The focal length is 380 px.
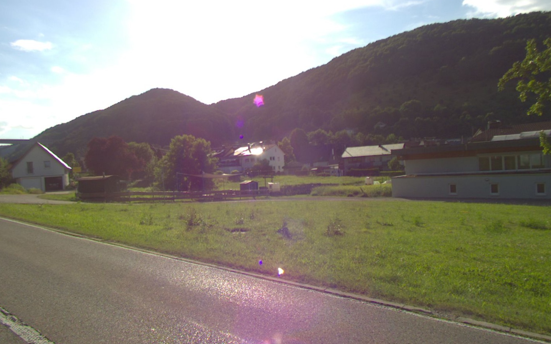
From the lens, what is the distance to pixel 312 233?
37.2 feet

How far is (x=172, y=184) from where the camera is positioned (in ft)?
190

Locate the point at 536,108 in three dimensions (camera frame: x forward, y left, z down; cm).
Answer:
(884, -565, -135)

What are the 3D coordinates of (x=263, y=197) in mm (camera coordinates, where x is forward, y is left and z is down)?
(41336, 1314, 2623)

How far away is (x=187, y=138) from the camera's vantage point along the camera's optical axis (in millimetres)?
60723

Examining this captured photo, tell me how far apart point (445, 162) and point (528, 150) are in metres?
6.57

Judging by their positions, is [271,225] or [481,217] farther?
[481,217]

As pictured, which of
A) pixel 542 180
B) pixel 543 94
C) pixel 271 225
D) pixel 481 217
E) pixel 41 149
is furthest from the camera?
pixel 41 149

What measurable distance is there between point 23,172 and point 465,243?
72733mm

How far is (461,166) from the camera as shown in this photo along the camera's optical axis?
122 feet

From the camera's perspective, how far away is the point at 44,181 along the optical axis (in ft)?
202

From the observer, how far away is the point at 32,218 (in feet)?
40.8

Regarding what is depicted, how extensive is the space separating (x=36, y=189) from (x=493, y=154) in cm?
6016

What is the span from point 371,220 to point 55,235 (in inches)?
499

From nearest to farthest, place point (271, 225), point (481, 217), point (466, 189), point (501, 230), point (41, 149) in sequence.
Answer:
1. point (271, 225)
2. point (501, 230)
3. point (481, 217)
4. point (466, 189)
5. point (41, 149)

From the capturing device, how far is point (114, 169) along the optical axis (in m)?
69.0

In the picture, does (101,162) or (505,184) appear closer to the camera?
(505,184)

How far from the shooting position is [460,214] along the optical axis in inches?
791

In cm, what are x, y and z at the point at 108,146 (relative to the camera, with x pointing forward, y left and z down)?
(7210, 3256, -484)

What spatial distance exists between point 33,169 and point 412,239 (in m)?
71.2

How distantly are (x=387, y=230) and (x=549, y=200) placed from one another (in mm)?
23150

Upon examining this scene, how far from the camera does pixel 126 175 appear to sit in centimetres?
7225

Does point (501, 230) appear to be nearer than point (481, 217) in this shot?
Yes
